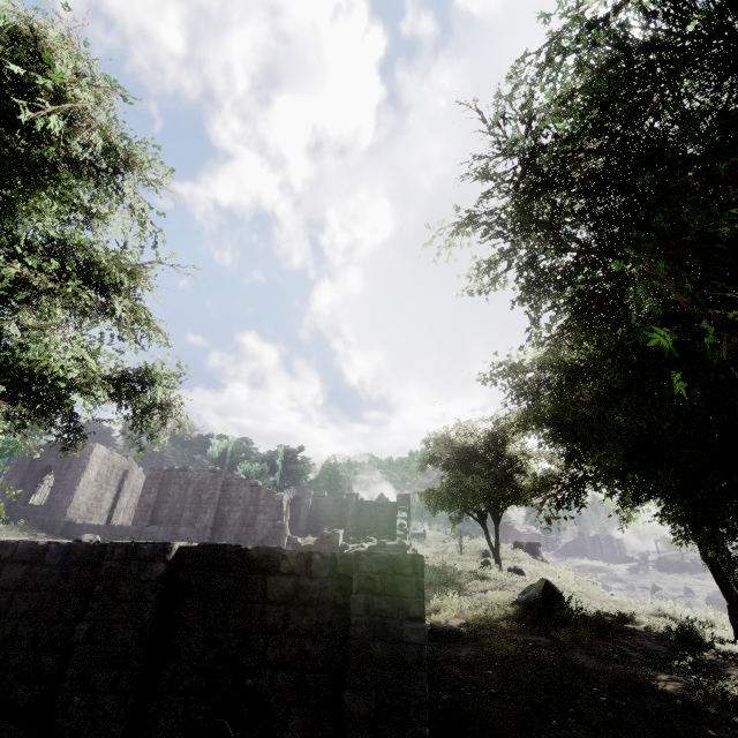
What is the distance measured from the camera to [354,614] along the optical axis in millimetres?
6438

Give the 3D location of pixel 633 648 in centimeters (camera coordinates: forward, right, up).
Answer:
(1007, 722, -763)

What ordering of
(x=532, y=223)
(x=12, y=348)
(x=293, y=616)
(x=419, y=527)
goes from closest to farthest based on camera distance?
(x=532, y=223) → (x=12, y=348) → (x=293, y=616) → (x=419, y=527)

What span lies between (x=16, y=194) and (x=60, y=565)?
7198 millimetres

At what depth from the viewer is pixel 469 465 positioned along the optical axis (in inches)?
894

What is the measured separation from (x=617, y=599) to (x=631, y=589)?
47438mm

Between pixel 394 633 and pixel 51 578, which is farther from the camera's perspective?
pixel 51 578

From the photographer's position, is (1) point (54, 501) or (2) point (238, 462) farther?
(2) point (238, 462)

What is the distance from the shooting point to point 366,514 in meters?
35.2

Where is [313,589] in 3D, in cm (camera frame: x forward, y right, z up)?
(700, -106, -419)

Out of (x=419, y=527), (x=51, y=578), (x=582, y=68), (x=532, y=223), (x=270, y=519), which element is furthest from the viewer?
(x=419, y=527)

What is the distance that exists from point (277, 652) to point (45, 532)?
1175 inches

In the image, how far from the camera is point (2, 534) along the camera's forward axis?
21781 millimetres

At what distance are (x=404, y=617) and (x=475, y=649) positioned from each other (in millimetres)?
5346

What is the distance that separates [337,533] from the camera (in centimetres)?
2567

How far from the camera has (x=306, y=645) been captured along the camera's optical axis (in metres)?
6.60

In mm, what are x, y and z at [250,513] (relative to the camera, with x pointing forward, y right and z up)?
(27156, -8698, -10650)

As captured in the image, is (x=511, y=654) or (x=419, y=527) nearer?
(x=511, y=654)

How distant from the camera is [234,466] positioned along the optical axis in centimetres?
6806

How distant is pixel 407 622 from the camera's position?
20.7 ft

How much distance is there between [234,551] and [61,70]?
25.6 ft

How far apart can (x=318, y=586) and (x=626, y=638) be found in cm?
1007

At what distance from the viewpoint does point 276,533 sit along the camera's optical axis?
86.5 ft
